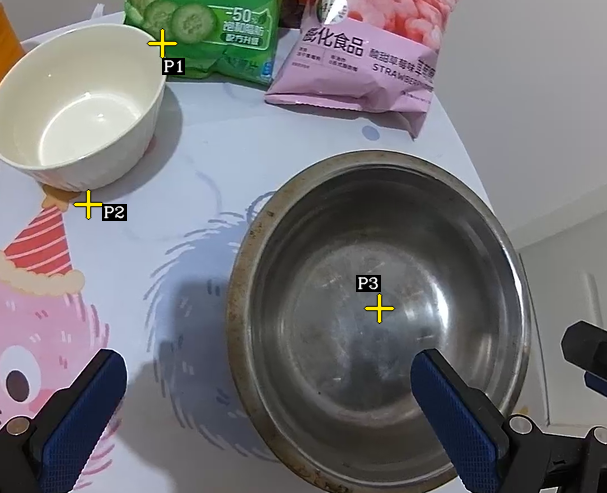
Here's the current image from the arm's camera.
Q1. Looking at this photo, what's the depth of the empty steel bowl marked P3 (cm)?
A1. 21.6 cm.

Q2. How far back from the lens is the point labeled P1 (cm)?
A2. 19.0 cm.

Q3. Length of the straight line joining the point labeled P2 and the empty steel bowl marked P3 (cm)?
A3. 19.9 cm.

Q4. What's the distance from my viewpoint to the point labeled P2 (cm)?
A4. 18.6 cm.

